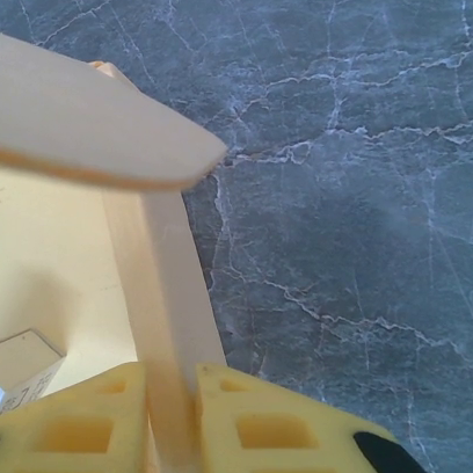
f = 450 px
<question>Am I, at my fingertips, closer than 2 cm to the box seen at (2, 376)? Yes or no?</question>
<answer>no</answer>
